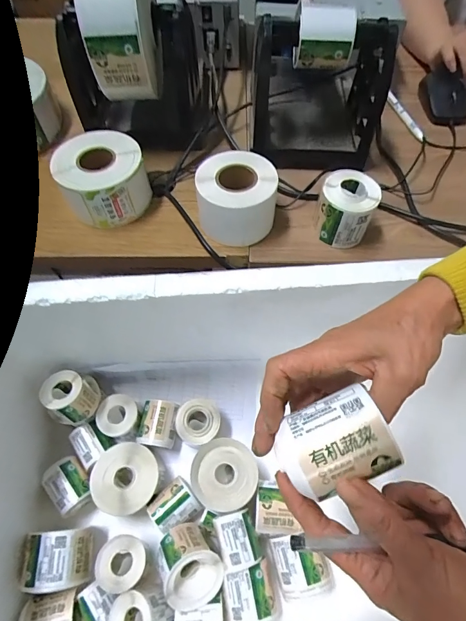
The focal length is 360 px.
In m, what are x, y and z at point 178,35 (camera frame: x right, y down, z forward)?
(-0.061, -0.310, 0.403)

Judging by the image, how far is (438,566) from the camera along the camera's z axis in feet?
0.59

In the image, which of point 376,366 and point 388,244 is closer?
point 376,366

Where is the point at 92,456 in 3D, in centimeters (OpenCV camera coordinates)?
(-19.9, 20.7, 50.7)

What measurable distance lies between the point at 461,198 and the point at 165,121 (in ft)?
1.27

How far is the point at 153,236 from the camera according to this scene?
42.0cm

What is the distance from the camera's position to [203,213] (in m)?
0.39

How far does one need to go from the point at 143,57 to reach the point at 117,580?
0.59 meters

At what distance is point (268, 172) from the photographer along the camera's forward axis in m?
0.40

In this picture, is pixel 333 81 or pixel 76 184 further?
pixel 333 81

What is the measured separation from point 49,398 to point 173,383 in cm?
19.4

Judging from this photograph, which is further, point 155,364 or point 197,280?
point 155,364

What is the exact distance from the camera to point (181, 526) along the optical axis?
18.69 inches

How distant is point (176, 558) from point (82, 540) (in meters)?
0.12

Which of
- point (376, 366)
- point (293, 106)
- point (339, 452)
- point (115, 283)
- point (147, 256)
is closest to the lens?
point (339, 452)

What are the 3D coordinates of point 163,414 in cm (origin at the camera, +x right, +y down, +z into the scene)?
(-10.2, 15.3, 52.9)

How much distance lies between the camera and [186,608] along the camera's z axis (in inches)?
16.85

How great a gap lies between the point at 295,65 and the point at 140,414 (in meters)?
0.51

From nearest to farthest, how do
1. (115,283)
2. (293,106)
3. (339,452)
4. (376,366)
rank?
(339,452), (376,366), (115,283), (293,106)

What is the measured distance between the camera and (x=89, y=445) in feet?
1.68

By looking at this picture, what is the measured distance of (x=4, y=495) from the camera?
1.846 ft

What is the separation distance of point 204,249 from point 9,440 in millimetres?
477

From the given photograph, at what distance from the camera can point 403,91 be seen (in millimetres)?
565
